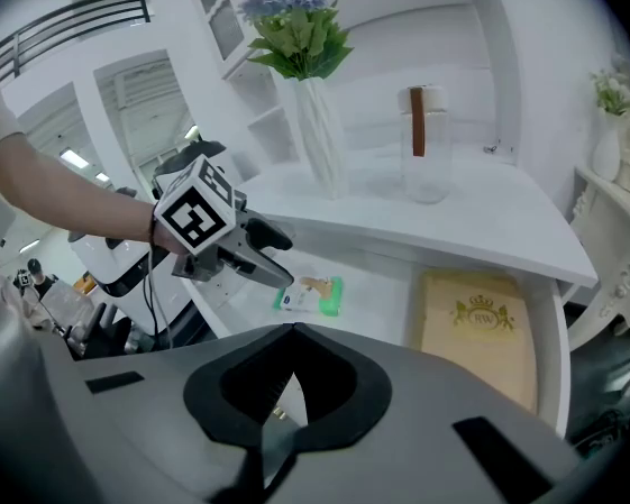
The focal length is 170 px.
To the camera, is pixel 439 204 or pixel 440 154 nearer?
pixel 440 154

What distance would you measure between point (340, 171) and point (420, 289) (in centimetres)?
23.3

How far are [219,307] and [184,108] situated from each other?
4.386m

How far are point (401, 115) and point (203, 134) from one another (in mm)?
1814

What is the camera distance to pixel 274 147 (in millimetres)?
786

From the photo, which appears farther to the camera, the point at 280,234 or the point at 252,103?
the point at 252,103

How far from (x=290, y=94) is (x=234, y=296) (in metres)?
0.697

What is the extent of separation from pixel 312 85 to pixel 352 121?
54.6cm

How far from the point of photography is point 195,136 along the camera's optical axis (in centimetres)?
324.3

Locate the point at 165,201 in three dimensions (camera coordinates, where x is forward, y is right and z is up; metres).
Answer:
(0.125, -0.145, 0.048)

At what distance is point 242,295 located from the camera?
1.175 ft

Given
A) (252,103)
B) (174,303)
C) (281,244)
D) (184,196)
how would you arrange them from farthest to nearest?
(174,303)
(252,103)
(281,244)
(184,196)

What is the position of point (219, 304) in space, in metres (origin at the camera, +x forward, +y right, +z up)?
(0.341, -0.212, -0.122)

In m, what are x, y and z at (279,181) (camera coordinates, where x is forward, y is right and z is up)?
(0.536, -0.120, 0.240)

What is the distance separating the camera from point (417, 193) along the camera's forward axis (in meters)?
0.228

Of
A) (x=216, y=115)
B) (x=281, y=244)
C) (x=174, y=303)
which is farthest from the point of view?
(x=216, y=115)

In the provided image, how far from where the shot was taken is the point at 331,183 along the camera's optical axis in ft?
0.945

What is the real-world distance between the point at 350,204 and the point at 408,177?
101 millimetres

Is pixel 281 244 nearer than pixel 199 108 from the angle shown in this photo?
Yes

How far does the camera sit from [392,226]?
8.44 inches

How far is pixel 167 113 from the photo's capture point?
202.3 cm

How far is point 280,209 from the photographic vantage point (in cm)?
34.6

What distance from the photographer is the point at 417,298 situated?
0.845ft
